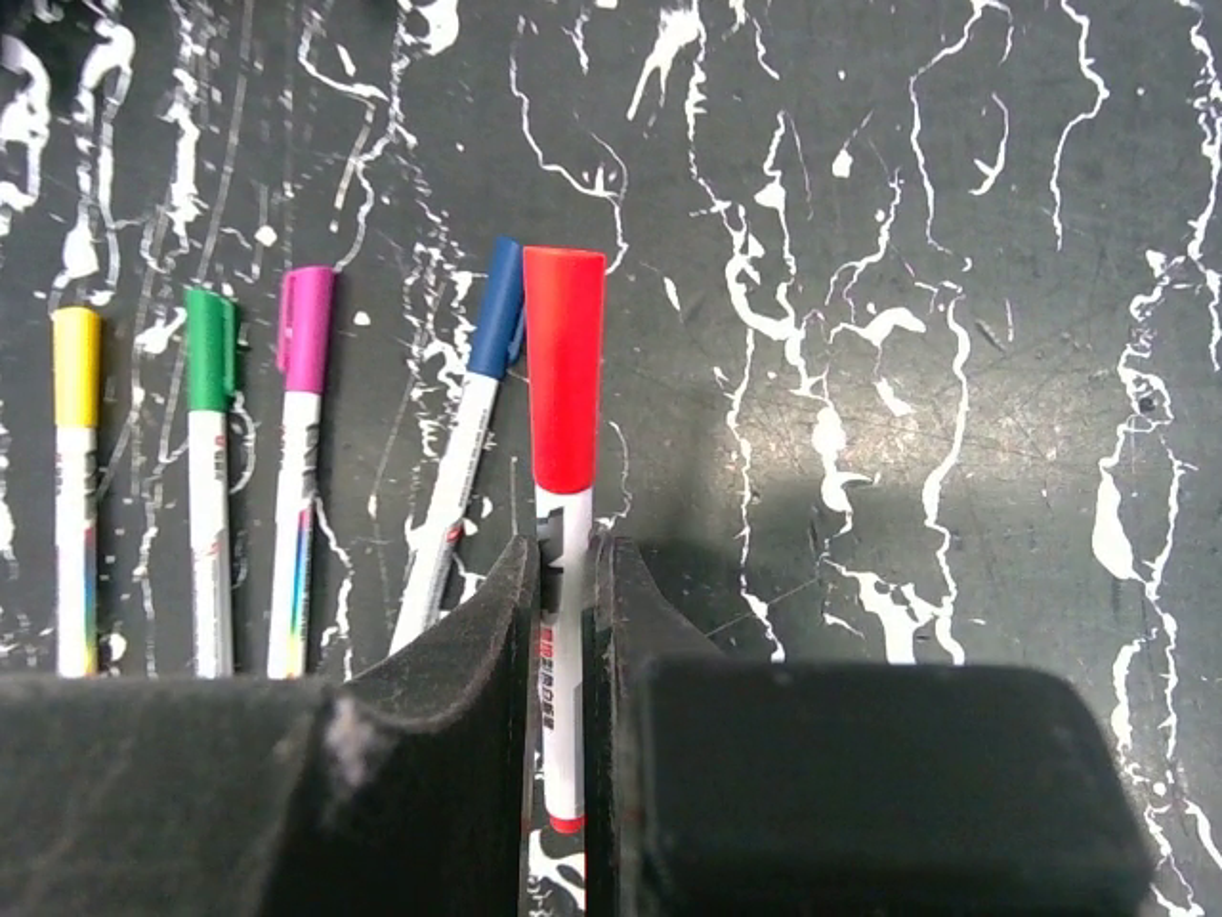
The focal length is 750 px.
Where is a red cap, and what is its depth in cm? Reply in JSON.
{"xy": [562, 276], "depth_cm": 11.3}
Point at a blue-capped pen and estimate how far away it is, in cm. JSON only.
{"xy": [503, 319], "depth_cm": 22.3}
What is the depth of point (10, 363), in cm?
27.9
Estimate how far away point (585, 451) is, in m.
0.127
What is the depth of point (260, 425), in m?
0.252
